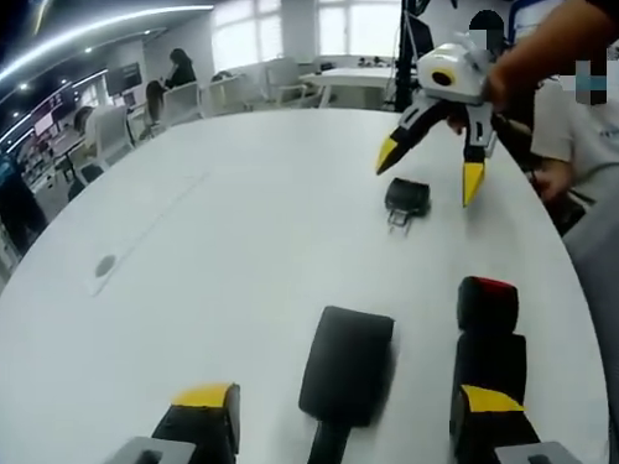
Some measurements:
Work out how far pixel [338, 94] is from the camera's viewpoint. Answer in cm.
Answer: 237.2
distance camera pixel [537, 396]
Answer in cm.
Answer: 11.1
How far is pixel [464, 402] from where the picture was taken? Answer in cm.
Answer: 7.3
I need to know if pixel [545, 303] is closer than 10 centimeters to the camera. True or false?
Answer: False
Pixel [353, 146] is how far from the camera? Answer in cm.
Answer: 47.7
